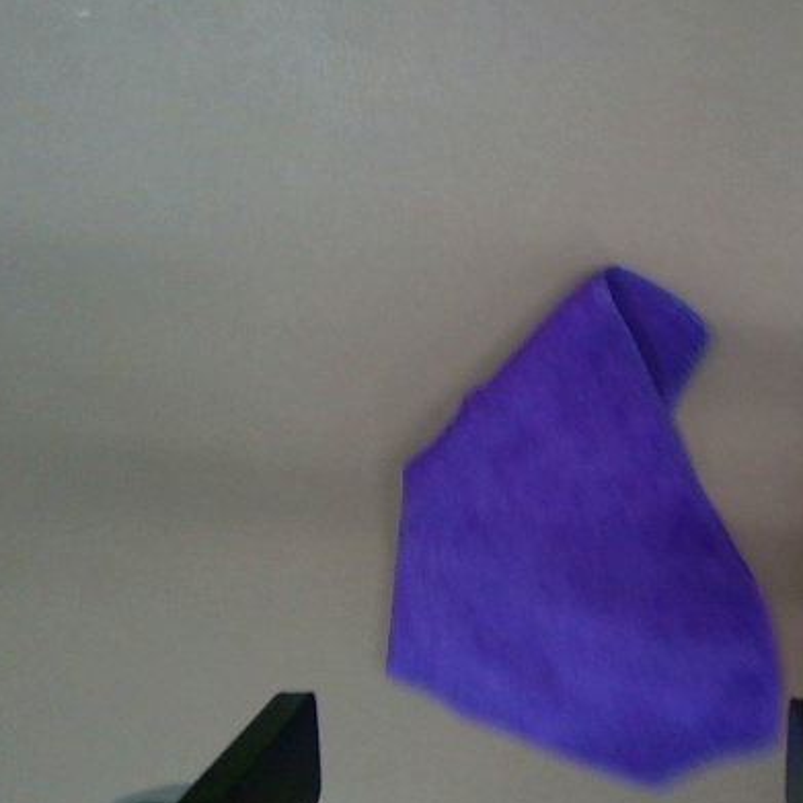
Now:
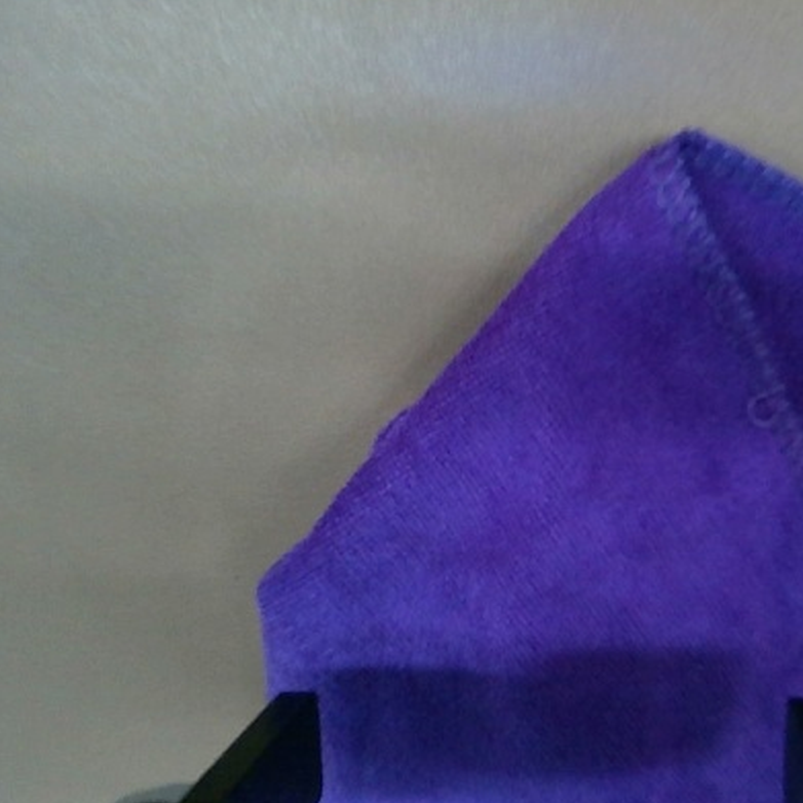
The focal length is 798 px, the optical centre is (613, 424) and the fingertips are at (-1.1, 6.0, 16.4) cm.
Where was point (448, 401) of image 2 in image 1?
[502, 382]
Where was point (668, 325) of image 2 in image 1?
[601, 353]
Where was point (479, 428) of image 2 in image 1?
[515, 395]
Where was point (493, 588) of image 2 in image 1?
[518, 470]
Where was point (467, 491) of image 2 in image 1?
[508, 423]
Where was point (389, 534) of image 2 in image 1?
[471, 442]
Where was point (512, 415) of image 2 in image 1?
[530, 390]
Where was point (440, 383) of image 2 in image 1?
[498, 375]
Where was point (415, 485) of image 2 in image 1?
[485, 419]
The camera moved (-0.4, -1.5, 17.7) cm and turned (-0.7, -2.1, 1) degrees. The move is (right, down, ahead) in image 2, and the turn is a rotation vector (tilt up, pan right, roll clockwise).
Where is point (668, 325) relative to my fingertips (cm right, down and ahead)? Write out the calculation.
Match in image 1: (601, 353)
Lens distortion: small
Corrected for the turn = (601, 353) rotated by (0.7, 2.1, -1) degrees = (629, 343)
Shift in x = 629 - 668 = -39 px
Pixels from centre = 629 - 613 = 16 px
Depth = (focal length * move right - pixels from centre * move ahead) / shift = (798 * (-0.4) - 16 * 17.7) / (-39) = (-319.2 - 283.2) / (-39) = -602.4 / (-39) = 15.4 cm
Right of the camera = (x - centre x) * depth / focal length = (668 - 613) * 15.4 / 798 = 1.1 cm
Down from the camera = (y - centre y) * depth / focal length = (325 - 424) * 15.4 / 798 = -1.9 cm
From the fingertips = (right, down, depth) - fingertips = (1.1, -1.9, 15.4) - (-1.1, 6.0, 16.4) = (2.2, -7.9, -1.0) cm
Would the fingertips close on that exact spot? no
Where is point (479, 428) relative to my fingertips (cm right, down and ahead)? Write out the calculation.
Match in image 1: (515, 395)
Lens distortion: small
Corrected for the turn = (515, 395) rotated by (0.7, 2.1, -1) degrees = (544, 387)
Shift in x = 544 - 479 = 65 px
Pixels from centre = 544 - 613 = -69 px
Depth = (focal length * move right - pixels from centre * move ahead) / shift = (798 * (-0.4) - (-69) * 17.7) / 65 = (-319.2 - (-1221.3)) / 65 = 902.1 / 65 = 13.9 cm
Right of the camera = (x - centre x) * depth / focal length = (479 - 613) * 13.9 / 798 = -2.3 cm
Down from the camera = (y - centre y) * depth / focal length = (428 - 424) * 13.9 / 798 = 0.1 cm
From the fingertips = (right, down, depth) - fingertips = (-2.3, 0.1, 13.9) - (-1.1, 6.0, 16.4) = (-1.2, -5.9, -2.5) cm
Would the fingertips close on that exact spot? no
